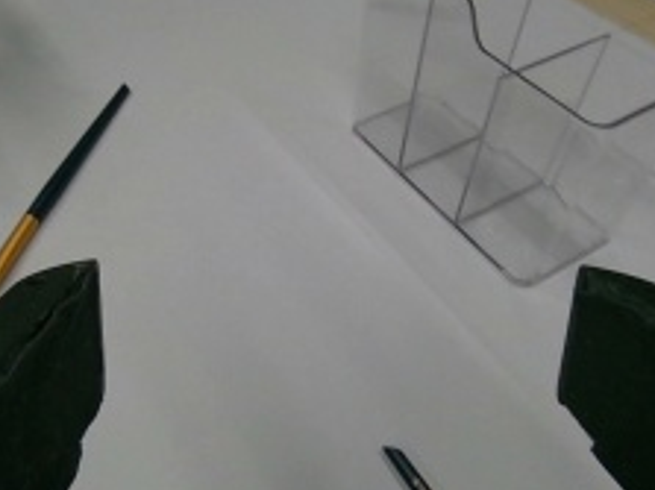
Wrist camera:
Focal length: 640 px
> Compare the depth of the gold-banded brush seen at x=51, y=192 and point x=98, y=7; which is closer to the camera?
the gold-banded brush seen at x=51, y=192
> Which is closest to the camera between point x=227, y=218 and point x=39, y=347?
point x=39, y=347
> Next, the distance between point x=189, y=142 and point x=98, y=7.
155 millimetres
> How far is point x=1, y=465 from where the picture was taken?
62 millimetres
